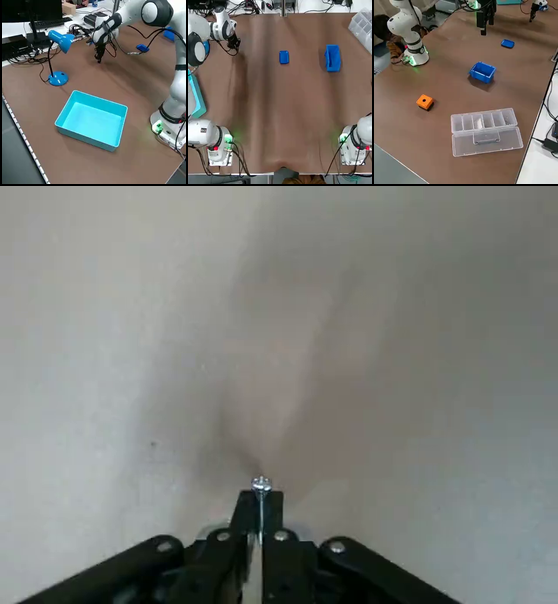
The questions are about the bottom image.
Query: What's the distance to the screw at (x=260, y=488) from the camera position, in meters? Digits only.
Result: 0.156
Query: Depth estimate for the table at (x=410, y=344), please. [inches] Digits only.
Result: 6.2
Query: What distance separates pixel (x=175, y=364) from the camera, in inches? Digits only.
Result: 6.4
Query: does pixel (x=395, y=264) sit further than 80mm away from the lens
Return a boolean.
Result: True
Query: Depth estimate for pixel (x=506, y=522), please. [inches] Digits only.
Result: 6.9
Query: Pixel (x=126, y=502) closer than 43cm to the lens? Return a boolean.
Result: True
